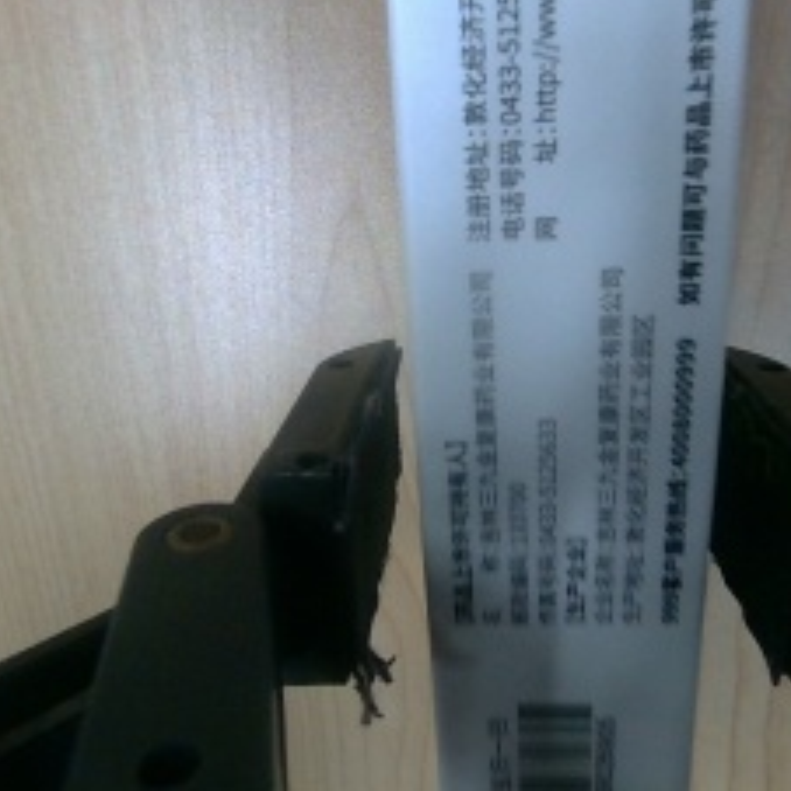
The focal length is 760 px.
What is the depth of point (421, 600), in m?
0.189
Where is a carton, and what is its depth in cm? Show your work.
Pixel: (554, 215)
Edges: (411, 371), (722, 371)
Span in pixels = 722 − 411 = 311 px
Actual span ≈ 2.7 cm
Depth = focal length × actual span ÷ span in pixels = 760 × 2.7 ÷ 311 = 6.6 cm
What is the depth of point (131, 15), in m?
0.145
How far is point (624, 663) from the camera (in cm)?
7.5
